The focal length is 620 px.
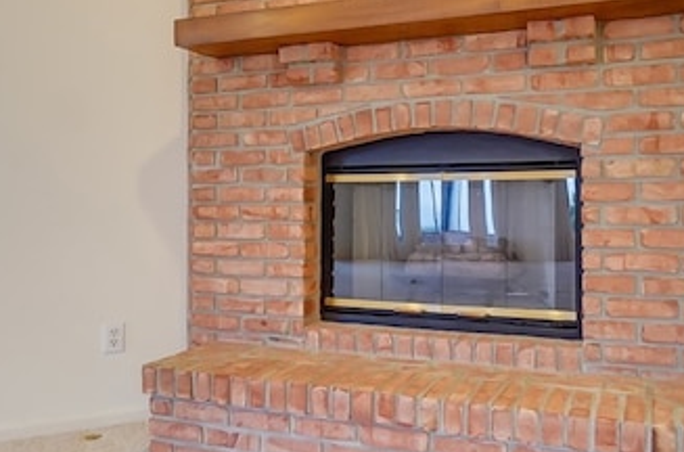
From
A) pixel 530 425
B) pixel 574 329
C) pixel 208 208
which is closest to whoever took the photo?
pixel 530 425

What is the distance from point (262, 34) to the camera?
208 cm

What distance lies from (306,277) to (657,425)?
4.21 feet

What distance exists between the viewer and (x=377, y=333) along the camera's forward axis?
2.16 metres

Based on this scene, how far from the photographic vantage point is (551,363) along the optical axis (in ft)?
6.06

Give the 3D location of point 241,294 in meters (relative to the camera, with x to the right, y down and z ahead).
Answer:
(-0.35, 0.25, 2.40)

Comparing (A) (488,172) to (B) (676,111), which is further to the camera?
(A) (488,172)

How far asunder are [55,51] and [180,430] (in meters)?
1.47

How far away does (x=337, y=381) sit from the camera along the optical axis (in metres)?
1.88

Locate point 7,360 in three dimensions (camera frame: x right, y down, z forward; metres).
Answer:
(-1.19, 0.48, 2.53)

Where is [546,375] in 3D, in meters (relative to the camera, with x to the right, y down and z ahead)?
(0.62, 0.45, 1.82)

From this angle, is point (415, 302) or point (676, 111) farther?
point (415, 302)

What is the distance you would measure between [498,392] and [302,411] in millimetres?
576

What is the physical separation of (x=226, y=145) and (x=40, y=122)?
2.26 feet

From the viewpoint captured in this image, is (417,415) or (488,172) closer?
(417,415)

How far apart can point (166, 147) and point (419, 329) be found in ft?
4.13

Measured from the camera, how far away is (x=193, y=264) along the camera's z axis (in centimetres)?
250

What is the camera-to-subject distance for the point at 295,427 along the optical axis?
1916 millimetres

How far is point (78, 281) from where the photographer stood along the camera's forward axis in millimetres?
2584

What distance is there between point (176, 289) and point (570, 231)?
158 cm

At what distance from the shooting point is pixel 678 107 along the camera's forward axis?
64.4 inches

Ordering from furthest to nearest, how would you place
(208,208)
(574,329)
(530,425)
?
(208,208), (574,329), (530,425)

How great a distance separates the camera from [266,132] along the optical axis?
2.33 m
